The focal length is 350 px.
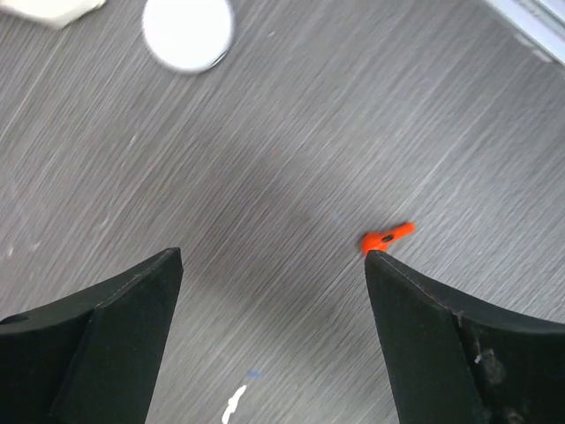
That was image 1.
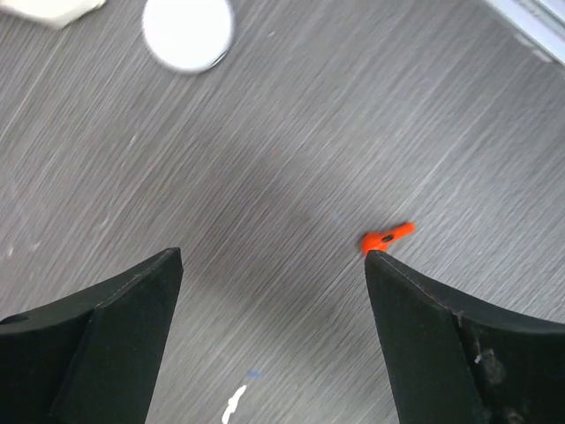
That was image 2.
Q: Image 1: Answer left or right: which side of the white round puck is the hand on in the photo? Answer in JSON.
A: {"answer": "right"}
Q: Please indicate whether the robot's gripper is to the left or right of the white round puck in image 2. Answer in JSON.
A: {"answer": "right"}
